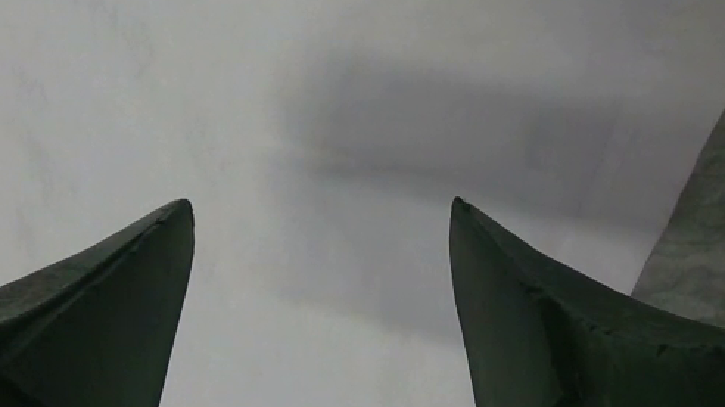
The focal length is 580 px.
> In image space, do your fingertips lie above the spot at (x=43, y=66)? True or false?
false
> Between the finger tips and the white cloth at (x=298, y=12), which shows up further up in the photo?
the white cloth at (x=298, y=12)
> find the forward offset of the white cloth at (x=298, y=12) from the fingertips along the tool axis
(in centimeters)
5.8 centimetres
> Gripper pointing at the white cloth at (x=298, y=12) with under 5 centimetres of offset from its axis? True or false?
true
